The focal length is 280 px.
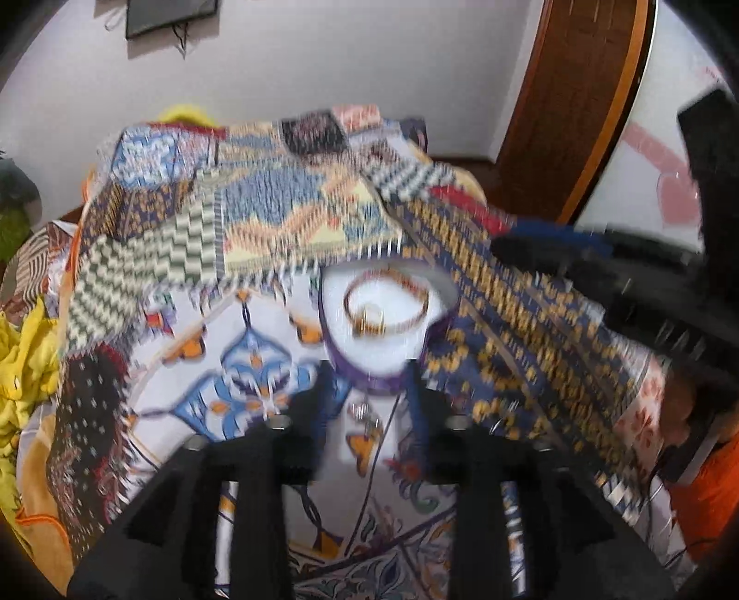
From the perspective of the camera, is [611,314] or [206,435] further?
[206,435]

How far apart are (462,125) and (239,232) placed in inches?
75.26

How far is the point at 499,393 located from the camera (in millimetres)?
177

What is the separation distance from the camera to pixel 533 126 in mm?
1444

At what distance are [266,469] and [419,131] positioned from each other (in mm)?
1517

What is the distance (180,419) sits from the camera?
0.396ft

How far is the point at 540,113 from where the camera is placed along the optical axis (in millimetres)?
1345

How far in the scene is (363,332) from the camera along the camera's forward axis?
0.181 m

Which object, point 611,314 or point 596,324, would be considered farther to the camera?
point 596,324

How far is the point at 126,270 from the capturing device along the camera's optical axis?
22.7 cm

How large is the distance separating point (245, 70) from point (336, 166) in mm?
1082

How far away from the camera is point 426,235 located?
27.8 centimetres

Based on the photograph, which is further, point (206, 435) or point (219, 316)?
point (219, 316)

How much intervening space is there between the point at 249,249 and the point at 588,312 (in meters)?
0.337

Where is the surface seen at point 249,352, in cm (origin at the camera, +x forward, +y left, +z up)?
(17.7, 8.2, -3.7)

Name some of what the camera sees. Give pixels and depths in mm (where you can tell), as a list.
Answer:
- wooden door [582,106]
- purple heart-shaped box [384,333]: 182 mm
- gold bracelet [386,303]

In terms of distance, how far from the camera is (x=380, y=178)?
34.4cm

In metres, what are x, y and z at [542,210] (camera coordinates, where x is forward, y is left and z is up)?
(1.592, -1.152, 0.584)
